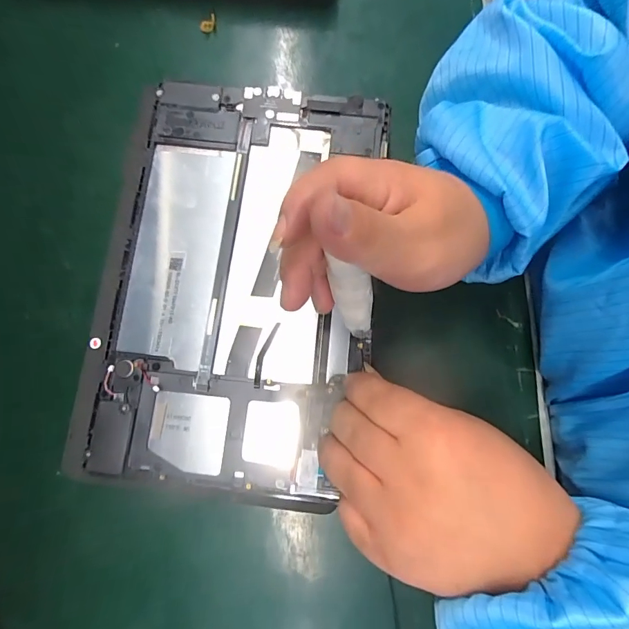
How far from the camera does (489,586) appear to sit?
0.16 m

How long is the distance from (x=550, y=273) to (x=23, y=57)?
0.39 meters

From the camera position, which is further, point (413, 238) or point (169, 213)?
point (169, 213)

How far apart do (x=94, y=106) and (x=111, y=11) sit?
7.7 cm

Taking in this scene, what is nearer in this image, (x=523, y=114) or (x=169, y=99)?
(x=523, y=114)

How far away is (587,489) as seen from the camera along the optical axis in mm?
196

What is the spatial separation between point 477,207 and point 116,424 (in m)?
0.21

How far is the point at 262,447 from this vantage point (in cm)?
22.1

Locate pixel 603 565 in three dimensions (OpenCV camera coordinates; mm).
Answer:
(100, 87, 141)

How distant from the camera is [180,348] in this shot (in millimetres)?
232

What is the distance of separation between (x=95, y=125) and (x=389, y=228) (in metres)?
0.23

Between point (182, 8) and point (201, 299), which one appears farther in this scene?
point (182, 8)

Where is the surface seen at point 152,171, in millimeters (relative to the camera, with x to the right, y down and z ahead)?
(-100, -88, 250)

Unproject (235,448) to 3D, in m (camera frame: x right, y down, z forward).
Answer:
(-0.043, 0.073, 0.221)

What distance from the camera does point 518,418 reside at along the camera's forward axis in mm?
252

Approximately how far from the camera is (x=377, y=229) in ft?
0.51

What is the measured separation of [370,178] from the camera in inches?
6.52

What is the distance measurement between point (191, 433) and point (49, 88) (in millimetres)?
265

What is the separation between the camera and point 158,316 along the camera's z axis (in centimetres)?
23.6

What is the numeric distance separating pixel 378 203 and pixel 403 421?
9.3cm

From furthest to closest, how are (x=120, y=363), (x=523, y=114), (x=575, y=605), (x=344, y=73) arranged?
(x=344, y=73)
(x=120, y=363)
(x=523, y=114)
(x=575, y=605)

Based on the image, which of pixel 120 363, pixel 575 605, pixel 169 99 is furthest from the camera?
pixel 169 99

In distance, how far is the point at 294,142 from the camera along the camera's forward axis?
0.25 meters
